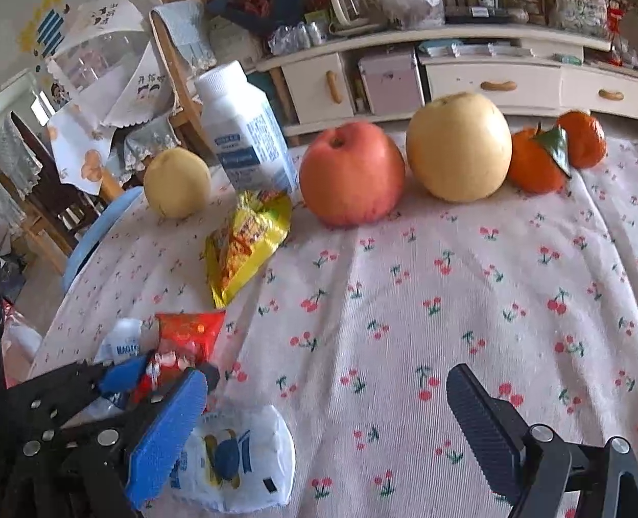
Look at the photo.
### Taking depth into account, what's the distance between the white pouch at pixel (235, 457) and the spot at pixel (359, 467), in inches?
2.3

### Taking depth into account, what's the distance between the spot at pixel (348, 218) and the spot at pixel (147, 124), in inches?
53.7

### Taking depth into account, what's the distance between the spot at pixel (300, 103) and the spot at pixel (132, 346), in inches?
48.3

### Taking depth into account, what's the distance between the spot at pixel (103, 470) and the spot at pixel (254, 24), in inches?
55.5

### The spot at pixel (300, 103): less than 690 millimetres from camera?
No.

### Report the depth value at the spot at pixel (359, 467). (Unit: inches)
4.7

